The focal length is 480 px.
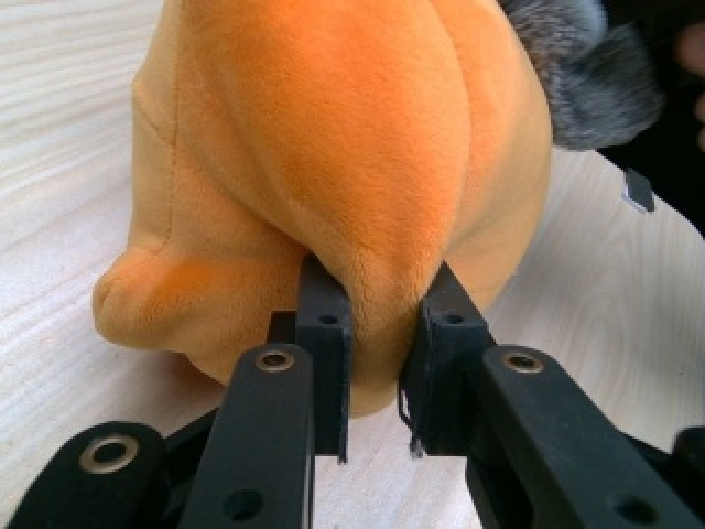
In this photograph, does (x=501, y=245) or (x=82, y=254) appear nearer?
(x=501, y=245)

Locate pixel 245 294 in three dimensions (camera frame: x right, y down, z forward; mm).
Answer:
(-22, 6, 98)

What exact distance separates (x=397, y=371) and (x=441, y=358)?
18 millimetres

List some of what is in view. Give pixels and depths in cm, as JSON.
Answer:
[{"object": "plush", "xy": [346, 166], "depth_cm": 7.9}]

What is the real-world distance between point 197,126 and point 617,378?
22.5 centimetres

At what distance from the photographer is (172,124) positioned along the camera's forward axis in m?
0.09

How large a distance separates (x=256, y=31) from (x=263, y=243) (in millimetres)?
39

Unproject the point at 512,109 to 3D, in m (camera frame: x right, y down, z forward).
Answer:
(0.030, -0.029, 0.090)

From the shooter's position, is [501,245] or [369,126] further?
[501,245]

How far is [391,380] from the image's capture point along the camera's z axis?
9.4 centimetres

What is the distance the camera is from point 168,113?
8.7 cm

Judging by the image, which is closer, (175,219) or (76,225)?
(175,219)

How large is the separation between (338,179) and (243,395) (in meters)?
0.04

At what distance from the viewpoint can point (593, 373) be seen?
0.23 meters

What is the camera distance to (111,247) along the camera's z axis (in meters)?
0.16

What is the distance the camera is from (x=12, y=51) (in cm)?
19.6

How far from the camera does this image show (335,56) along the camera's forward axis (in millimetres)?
75

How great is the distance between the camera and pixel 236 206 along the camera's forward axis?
92 millimetres
